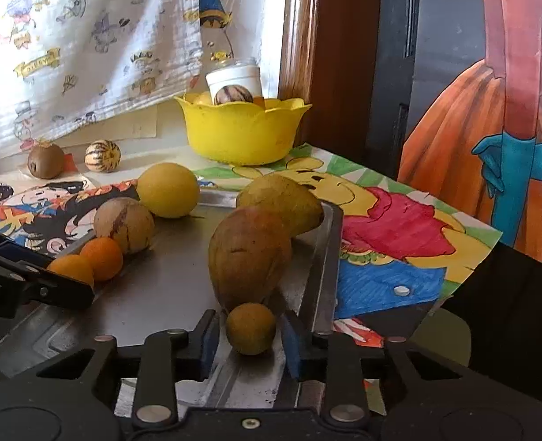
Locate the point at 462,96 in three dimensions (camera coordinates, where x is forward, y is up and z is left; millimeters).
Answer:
(549, 251, -386)

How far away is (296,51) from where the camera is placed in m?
0.548

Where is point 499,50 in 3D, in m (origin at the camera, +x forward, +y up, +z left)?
(0.461, 0.334, -0.444)

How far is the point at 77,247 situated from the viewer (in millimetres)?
227

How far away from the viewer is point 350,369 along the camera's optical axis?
0.240ft

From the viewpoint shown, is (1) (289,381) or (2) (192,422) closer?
(2) (192,422)

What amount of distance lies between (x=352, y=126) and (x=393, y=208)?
0.361 m

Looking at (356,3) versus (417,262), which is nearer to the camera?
(417,262)

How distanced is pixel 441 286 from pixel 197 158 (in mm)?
418

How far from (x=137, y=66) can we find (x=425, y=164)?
1.927 feet

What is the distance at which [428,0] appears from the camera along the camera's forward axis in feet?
1.724

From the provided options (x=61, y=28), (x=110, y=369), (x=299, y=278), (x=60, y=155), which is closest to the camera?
(x=110, y=369)

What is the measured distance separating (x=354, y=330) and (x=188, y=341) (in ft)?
0.365

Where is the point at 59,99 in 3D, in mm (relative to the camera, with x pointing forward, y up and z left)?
(390, 183, 305)

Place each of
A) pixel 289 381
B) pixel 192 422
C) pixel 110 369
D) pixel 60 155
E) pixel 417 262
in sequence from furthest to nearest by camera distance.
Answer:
1. pixel 60 155
2. pixel 417 262
3. pixel 289 381
4. pixel 110 369
5. pixel 192 422

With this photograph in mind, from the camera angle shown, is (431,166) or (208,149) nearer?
(208,149)

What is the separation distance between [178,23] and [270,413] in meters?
0.573

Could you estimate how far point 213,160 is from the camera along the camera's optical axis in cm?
50.4

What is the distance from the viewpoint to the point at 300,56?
0.550m

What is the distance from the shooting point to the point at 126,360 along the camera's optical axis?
0.080m

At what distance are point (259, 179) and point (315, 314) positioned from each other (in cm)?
13.0

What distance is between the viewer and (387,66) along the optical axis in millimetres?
651

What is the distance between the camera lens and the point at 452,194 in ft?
2.037
